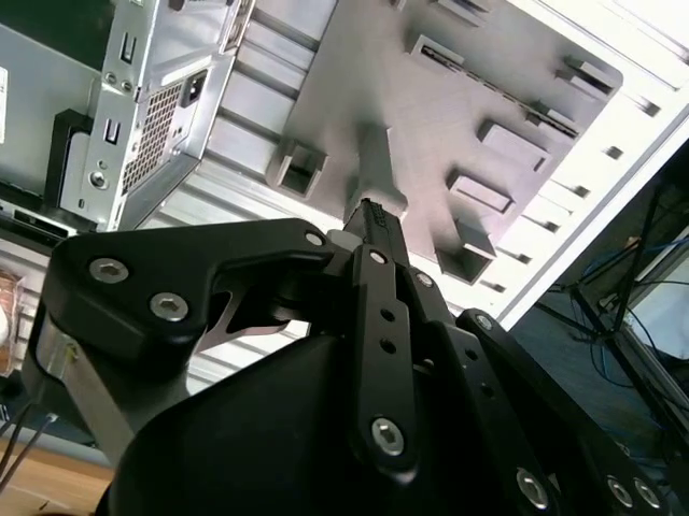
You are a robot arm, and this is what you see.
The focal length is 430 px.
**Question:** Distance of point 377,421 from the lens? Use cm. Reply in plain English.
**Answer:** 6.8 cm.

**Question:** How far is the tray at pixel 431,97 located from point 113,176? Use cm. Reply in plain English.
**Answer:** Approximately 23.6 cm.

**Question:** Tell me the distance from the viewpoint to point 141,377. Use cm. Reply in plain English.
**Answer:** Approximately 7.4 cm.

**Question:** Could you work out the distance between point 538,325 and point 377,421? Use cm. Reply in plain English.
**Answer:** Approximately 159.6 cm.

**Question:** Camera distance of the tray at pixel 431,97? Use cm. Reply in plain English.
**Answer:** Somewhere near 33.0 cm.

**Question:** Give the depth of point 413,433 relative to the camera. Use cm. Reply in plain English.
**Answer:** 6.9 cm.

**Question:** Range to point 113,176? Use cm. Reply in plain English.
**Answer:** Close to 19.9 cm.

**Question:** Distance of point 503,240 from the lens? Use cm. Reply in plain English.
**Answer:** Roughly 40.3 cm.

